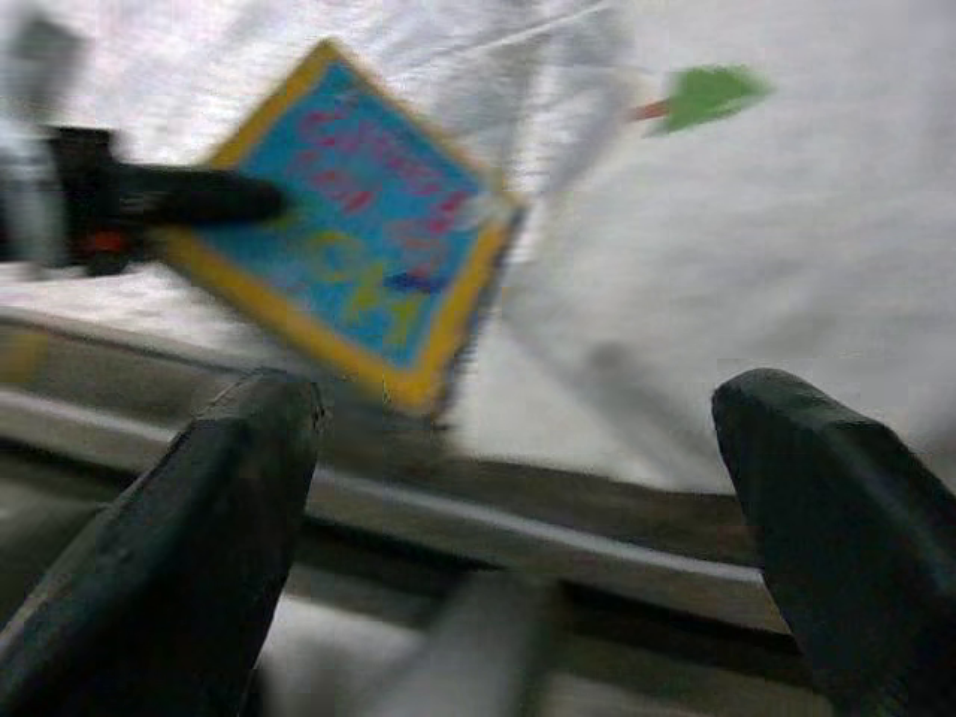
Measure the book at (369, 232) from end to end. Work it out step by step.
Physical size ≈ 15.9 cm
Edges: (230, 139), (481, 307)
Size in pixels = √((481 - 230)² + (307 - 139)²) = 302 px
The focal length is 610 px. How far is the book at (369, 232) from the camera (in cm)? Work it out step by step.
Depth = focal length · physical size / size in pixels = 610 · 15.9 / 302 = 32.1 cm
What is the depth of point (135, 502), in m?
0.06
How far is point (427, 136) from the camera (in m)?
0.38
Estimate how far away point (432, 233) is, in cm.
35.8
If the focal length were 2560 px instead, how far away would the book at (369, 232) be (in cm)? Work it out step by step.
Depth = focal length · physical size / size in pixels = 2560 · 15.9 / 302 = 134.8 cm
